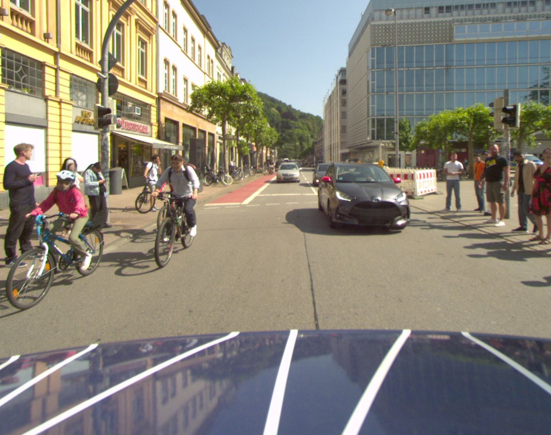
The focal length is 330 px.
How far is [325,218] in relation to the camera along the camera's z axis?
8.28 metres

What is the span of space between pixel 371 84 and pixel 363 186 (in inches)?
2126

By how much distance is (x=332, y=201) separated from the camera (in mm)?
7709

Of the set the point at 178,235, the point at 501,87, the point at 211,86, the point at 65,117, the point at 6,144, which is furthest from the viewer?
the point at 501,87

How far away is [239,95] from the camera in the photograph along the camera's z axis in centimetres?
2116

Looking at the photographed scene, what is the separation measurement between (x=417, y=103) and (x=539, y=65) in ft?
66.0

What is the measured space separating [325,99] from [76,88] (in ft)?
137

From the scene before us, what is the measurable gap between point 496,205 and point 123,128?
679 inches

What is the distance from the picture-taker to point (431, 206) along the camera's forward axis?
11668 millimetres

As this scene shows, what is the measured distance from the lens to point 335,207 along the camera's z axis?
25.1ft

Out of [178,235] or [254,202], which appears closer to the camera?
[178,235]

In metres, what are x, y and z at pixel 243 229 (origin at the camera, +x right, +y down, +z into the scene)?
(-0.73, 0.27, 8.40)

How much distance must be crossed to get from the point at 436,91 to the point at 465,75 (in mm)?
5369

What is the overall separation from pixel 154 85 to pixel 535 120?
1055 inches

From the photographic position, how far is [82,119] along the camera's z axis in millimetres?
14336

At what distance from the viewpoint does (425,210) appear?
10731 millimetres

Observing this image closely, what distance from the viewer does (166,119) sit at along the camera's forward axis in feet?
77.4

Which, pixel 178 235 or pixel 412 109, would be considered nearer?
pixel 178 235

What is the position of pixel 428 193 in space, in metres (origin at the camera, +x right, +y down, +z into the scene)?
(6.60, -1.01, 13.87)

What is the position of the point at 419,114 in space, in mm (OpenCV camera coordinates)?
(25235, -17799, 54421)

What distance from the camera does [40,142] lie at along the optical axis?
1236cm

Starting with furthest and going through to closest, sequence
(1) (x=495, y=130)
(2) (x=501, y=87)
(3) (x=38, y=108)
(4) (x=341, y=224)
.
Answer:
(2) (x=501, y=87), (3) (x=38, y=108), (1) (x=495, y=130), (4) (x=341, y=224)

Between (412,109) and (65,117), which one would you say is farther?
(412,109)
